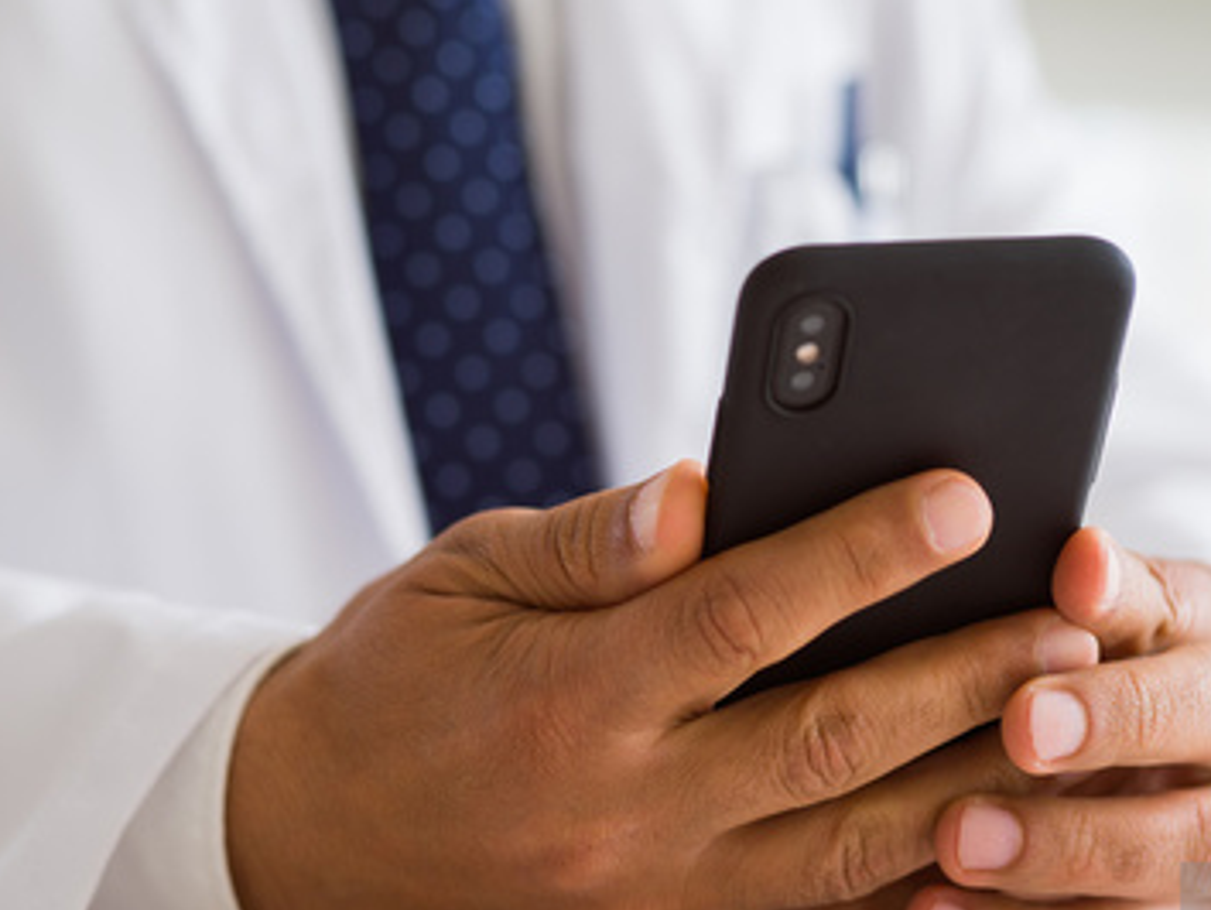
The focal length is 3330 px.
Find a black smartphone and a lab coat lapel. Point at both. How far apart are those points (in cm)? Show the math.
Black smartphone: at (918, 408), depth ~ 58.7 cm
Lab coat lapel: at (648, 70), depth ~ 91.3 cm
Offset in the image plane ~ 10.8 cm
Depth offset = 91.3 - 58.7 = 32.6 cm
Distance = sqrt(offset in the image plane**2 + depth offset**2) = sqrt(10.8**2 + 32.6**2) = 34.3 cm
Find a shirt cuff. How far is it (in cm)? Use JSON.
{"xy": [183, 860], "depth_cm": 64.6}
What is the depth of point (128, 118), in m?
0.863
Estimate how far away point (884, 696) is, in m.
0.604
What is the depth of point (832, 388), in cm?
58.0
